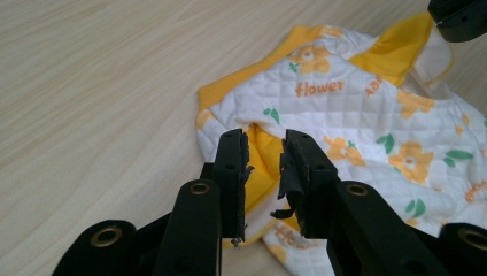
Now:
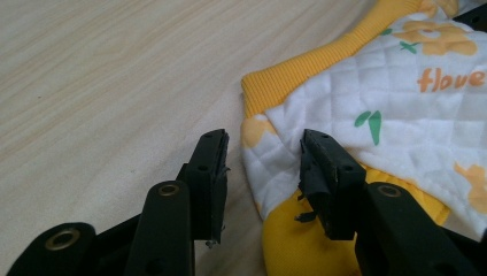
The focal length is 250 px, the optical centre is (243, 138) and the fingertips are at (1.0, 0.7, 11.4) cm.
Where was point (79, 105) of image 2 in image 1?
[85, 110]
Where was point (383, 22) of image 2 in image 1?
[289, 48]
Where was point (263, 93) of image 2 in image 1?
[209, 97]
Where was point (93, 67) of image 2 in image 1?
[93, 84]
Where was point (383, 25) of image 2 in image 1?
[289, 50]
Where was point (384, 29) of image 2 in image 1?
[290, 52]
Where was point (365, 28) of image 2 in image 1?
[278, 53]
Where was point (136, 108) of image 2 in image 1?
[124, 111]
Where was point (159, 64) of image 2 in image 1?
[139, 82]
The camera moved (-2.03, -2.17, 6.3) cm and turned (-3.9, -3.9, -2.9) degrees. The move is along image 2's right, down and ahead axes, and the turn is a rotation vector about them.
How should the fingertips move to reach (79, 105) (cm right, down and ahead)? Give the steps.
Same point in image 1: (85, 110)
Lens distortion: small
Without the rotation = (85, 110) rotated by (3.9, 3.9, 2.9) degrees = (108, 87)
Parallax in x = 108 - 79 = 29 px
Pixels from centre = 108 - 243 = -135 px
Depth = (focal length * move right - pixels from centre * move ahead) / parallax = (250 * (-2.03) - (-135) * 6.3) / 29 = (-507.5 - (-850.5)) / 29 = 343 / 29 = 11.8 cm
Right of the camera = (x - centre x) * depth / focal length = (79 - 243) * 11.8 / 250 = -7.7 cm
Down from the camera = (y - centre y) * depth / focal length = (105 - 138) * 11.8 / 250 = -1.6 cm
Offset = (right, down, depth) - fingertips = (-7.7, -1.6, 11.8) - (1.0, 0.7, 11.4) = (-8.7, -2.3, 0.4) cm
Between the fingers? no
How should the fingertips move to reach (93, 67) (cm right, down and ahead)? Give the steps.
Same point in image 1: (93, 84)
Lens distortion: small
Without the rotation = (93, 84) rotated by (3.9, 3.9, 2.9) degrees = (116, 61)
Parallax in x = 116 - 93 = 23 px
Pixels from centre = 116 - 243 = -127 px
Depth = (focal length * move right - pixels from centre * move ahead) / parallax = (250 * (-2.03) - (-127) * 6.3) / 23 = (-507.5 - (-800.1)) / 23 = 292.6 / 23 = 12.7 cm
Right of the camera = (x - centre x) * depth / focal length = (93 - 243) * 12.7 / 250 = -7.6 cm
Down from the camera = (y - centre y) * depth / focal length = (67 - 138) * 12.7 / 250 = -3.6 cm
Offset = (right, down, depth) - fingertips = (-7.6, -3.6, 12.7) - (1.0, 0.7, 11.4) = (-8.6, -4.3, 1.3) cm
Between the fingers? no
